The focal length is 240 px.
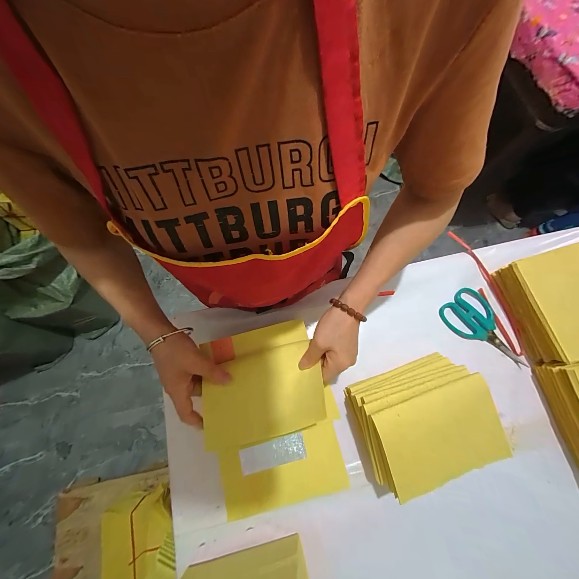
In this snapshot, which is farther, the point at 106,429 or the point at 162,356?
the point at 106,429

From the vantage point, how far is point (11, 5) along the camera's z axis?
0.102 meters

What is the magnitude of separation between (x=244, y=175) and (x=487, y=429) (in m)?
0.405

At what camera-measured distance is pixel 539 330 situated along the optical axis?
1.298 ft

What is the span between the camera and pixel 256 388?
0.325m

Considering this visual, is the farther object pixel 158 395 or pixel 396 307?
pixel 158 395

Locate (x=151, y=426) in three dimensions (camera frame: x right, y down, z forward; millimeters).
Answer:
(-669, 666, 1182)

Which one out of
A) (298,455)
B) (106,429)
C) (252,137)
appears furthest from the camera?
(106,429)

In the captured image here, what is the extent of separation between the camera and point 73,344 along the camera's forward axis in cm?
137.4

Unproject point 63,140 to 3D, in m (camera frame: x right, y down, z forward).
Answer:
(-0.138, -0.091, 0.149)

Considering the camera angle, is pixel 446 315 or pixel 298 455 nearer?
pixel 298 455

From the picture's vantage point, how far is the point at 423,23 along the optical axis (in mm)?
134

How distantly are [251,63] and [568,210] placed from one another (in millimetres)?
2110

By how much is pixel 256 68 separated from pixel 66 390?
5.692 ft

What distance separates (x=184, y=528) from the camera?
14.01 inches

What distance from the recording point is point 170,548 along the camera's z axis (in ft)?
2.149

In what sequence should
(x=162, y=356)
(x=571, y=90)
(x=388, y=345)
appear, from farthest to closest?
(x=571, y=90), (x=388, y=345), (x=162, y=356)

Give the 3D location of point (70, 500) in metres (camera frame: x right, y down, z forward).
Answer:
(-0.889, 0.854, 0.990)

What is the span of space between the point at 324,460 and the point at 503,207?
5.982 feet

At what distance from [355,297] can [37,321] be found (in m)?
1.507

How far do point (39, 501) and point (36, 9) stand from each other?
1771mm

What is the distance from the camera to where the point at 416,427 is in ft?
1.003

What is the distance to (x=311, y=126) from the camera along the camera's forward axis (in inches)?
6.01
